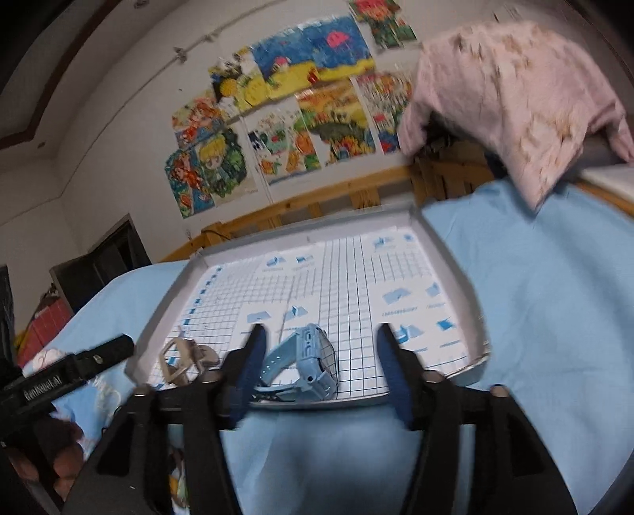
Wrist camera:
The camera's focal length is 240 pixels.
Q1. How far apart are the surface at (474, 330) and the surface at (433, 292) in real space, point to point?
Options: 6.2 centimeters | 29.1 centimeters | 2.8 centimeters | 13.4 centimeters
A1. 6.2 centimeters

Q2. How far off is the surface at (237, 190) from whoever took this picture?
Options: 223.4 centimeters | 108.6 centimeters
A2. 108.6 centimeters

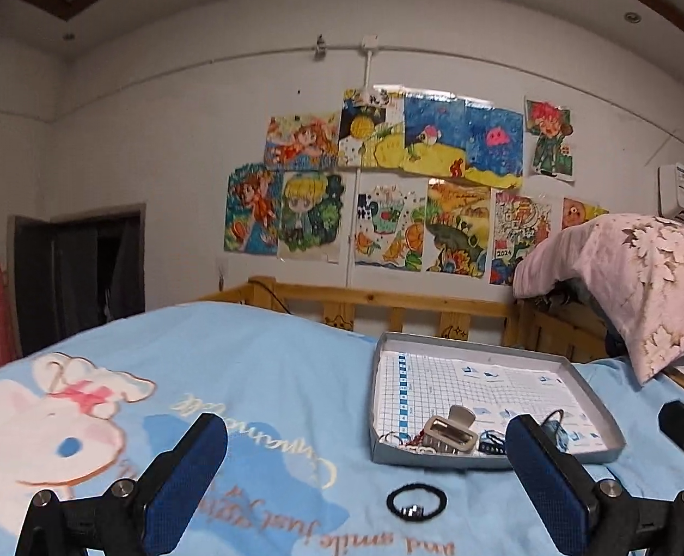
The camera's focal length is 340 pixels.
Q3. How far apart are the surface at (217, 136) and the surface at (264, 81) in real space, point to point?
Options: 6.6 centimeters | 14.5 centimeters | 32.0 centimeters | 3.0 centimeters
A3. 32.0 centimeters

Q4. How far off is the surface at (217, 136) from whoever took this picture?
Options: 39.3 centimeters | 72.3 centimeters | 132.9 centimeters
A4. 132.9 centimeters

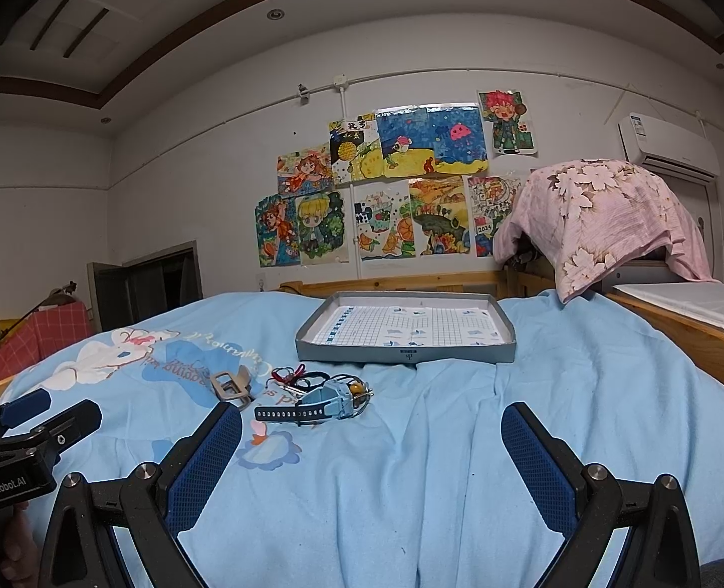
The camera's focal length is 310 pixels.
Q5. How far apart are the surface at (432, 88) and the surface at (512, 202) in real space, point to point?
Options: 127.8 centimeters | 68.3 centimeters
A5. 68.3 centimeters

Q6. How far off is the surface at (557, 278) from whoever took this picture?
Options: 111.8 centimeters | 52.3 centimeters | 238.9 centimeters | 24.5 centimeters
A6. 52.3 centimeters

